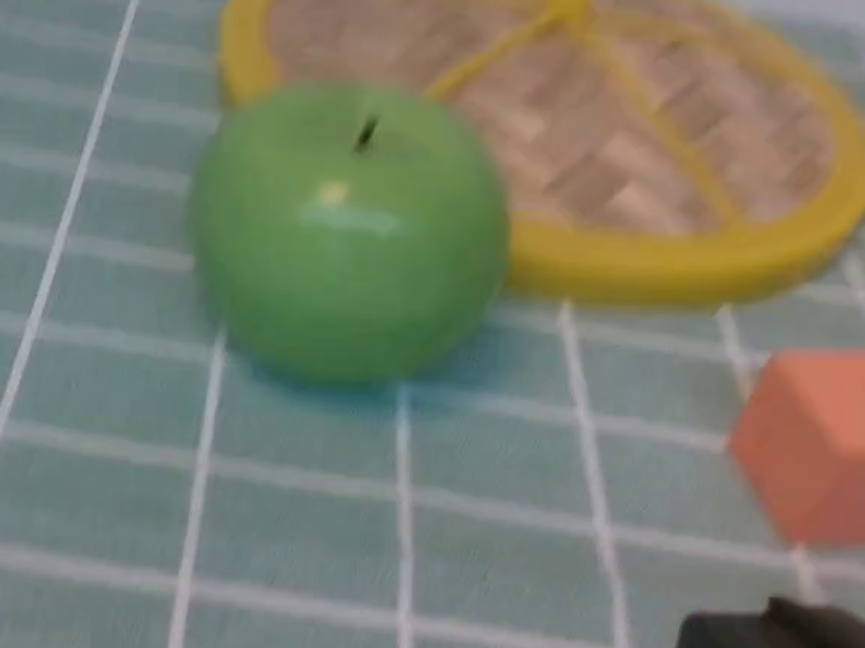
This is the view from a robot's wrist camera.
Q: Quick one: is the glossy green apple at (350, 227) under 100 mm wide?
(1) No (2) Yes
A: (2)
Q: Checking: how far is the glossy green apple at (350, 227) from my camera right now?
(1) 300 mm (2) 180 mm (3) 108 mm
A: (1)
Q: how far apart the glossy green apple at (350, 227) and the orange cube at (849, 446)
(1) 123 mm (2) 31 mm (3) 49 mm (4) 78 mm
A: (1)
